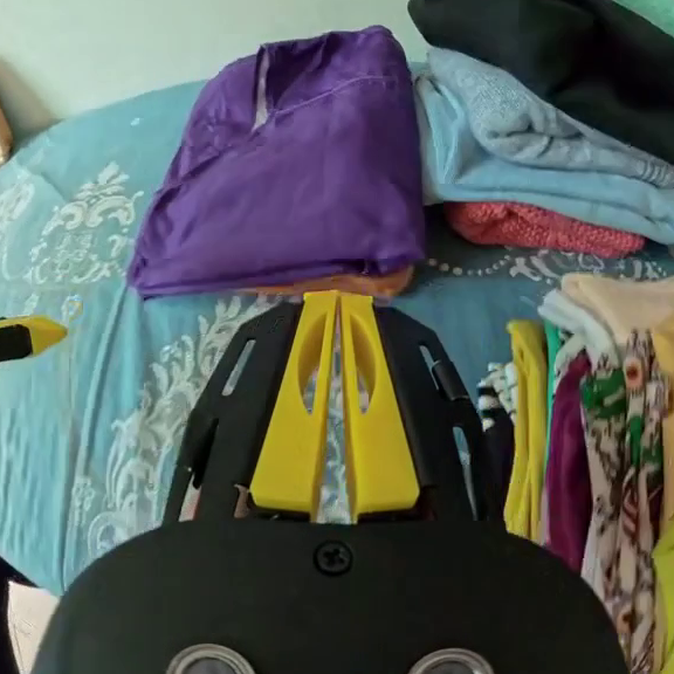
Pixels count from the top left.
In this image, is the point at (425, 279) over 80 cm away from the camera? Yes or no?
No
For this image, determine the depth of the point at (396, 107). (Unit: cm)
31.9 cm
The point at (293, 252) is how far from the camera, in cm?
34.1 cm
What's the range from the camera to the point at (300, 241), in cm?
33.7 cm
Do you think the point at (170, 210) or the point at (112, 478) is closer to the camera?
The point at (112, 478)
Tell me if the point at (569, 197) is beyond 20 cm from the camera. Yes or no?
Yes
